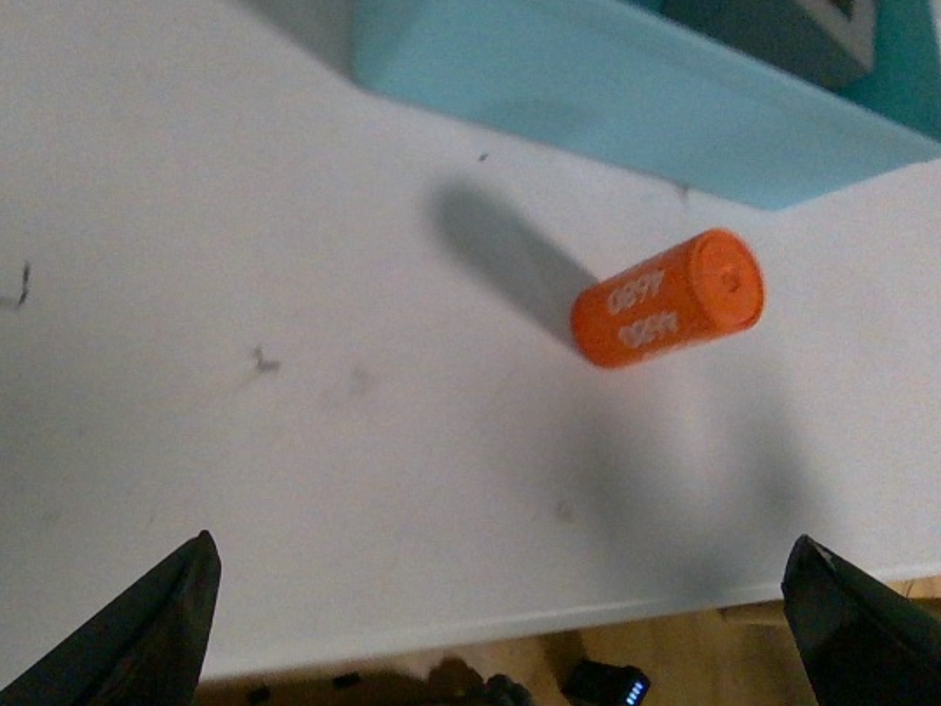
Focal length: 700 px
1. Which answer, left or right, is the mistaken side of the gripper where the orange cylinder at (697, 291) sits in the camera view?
left
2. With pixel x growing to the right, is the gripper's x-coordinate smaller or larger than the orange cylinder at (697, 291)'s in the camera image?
smaller
